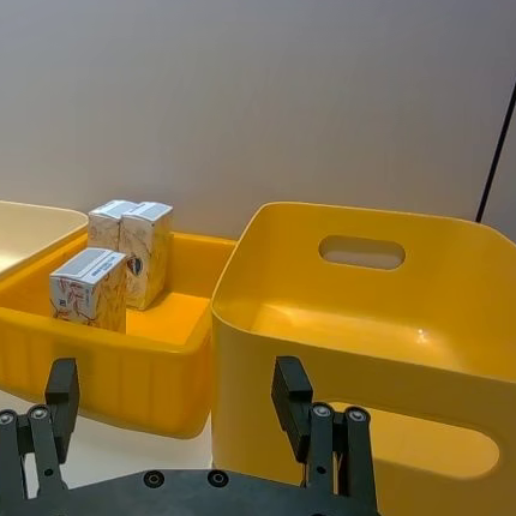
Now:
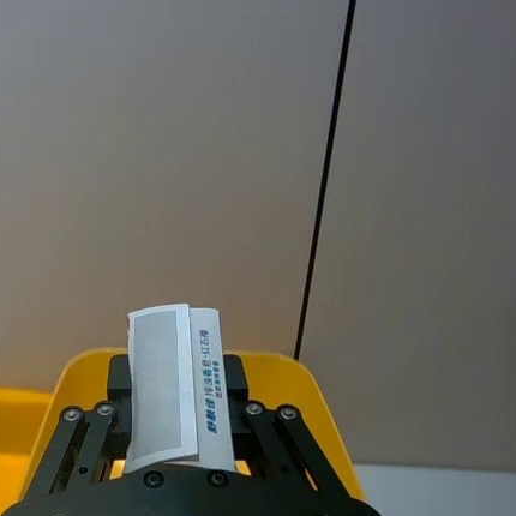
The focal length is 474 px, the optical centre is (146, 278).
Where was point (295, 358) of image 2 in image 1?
[475, 224]
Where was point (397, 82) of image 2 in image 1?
out of view
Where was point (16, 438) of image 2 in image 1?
[201, 279]
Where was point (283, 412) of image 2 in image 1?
on the gripper
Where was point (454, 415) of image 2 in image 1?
out of view
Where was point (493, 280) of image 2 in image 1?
out of view
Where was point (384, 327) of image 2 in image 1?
out of view
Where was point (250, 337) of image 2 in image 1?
[432, 199]
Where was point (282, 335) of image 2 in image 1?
[465, 198]
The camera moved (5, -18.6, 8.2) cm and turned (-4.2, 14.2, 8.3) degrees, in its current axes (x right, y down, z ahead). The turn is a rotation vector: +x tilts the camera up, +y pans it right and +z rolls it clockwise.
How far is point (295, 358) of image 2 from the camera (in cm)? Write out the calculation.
In image 1: (475, 224)
Lens distortion: small
Corrected for the turn = (475, 224) rotated by (4.2, -14.2, -8.3) degrees = (315, 163)
Disparity in y = 163 − 358 = -195 px
Pixels from centre = 163 − 278 = -115 px
Depth = (focal length × move down − pixels from centre × move ahead) ÷ disparity = (474 × (-18.6) − (-115) × 8.2) ÷ (-195) = (-8816.4 − (-943)) ÷ (-195) = -7873.4 ÷ (-195) = 40.4 cm
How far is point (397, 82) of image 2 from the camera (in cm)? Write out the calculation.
In image 1: out of view, so can't triangulate
Depth ≈ 29.5 cm
